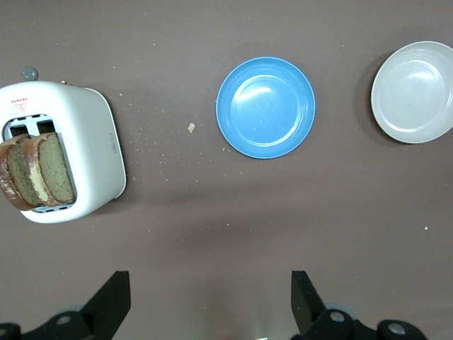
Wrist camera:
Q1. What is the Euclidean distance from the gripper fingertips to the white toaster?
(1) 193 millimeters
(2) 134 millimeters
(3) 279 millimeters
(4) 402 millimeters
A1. 4

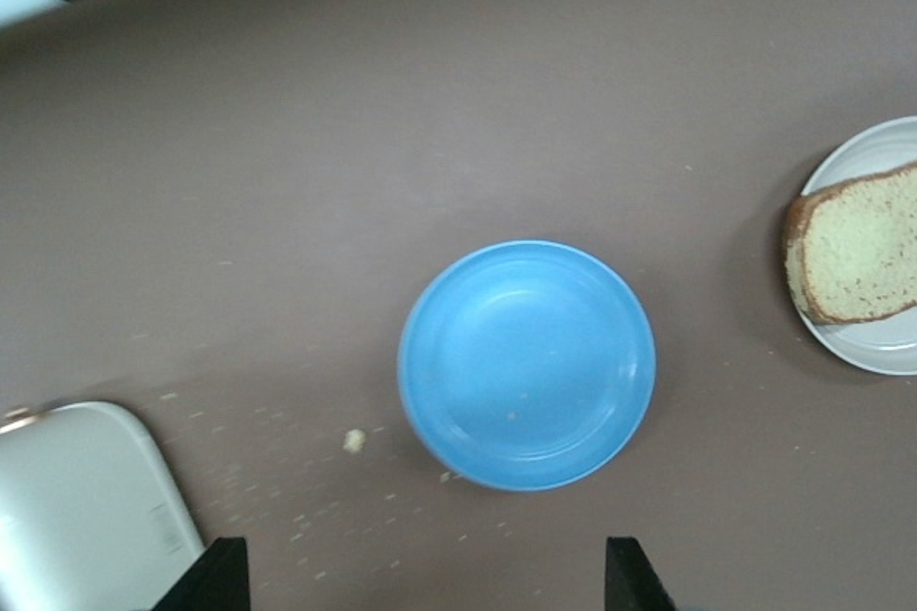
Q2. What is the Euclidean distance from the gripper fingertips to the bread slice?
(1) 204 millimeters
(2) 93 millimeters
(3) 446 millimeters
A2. 3

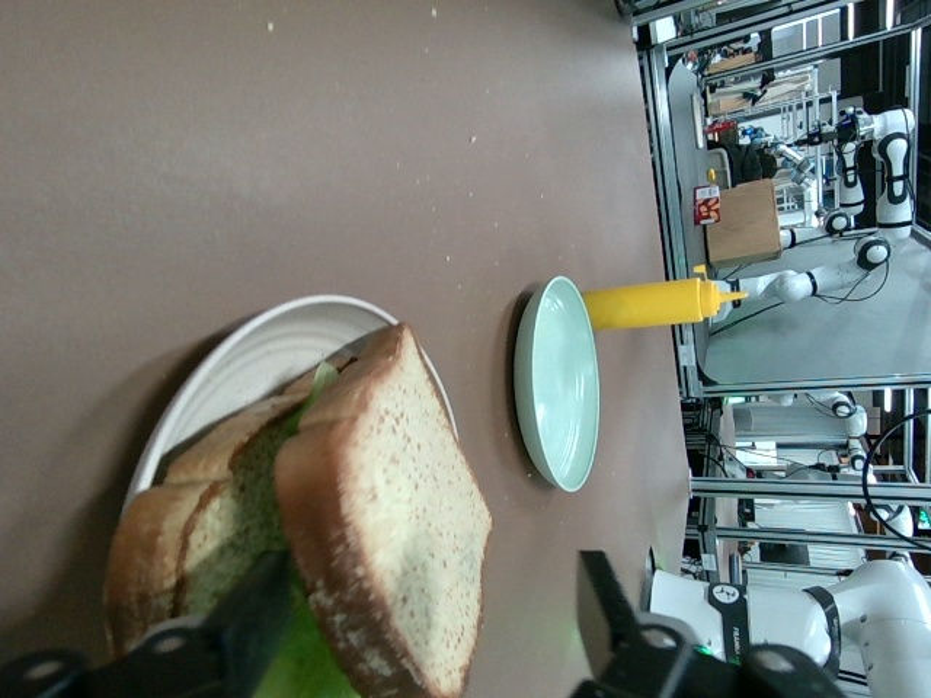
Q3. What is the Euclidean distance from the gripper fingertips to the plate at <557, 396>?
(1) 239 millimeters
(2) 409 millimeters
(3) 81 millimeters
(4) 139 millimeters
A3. 2

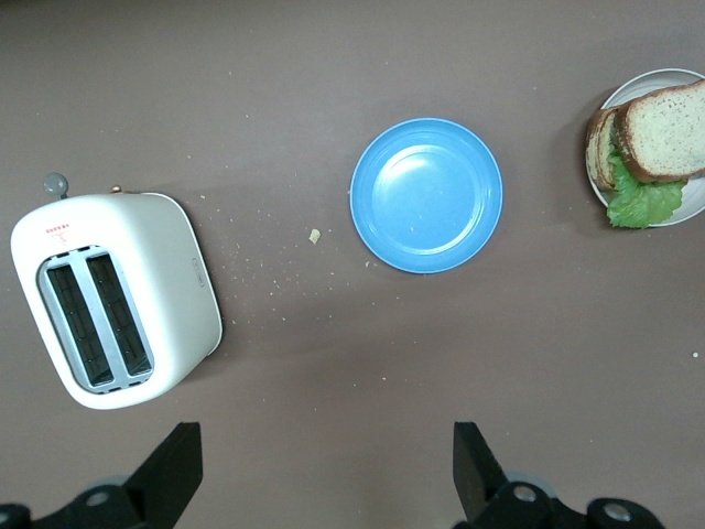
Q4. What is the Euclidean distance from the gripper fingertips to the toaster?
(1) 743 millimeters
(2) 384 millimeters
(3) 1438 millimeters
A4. 2

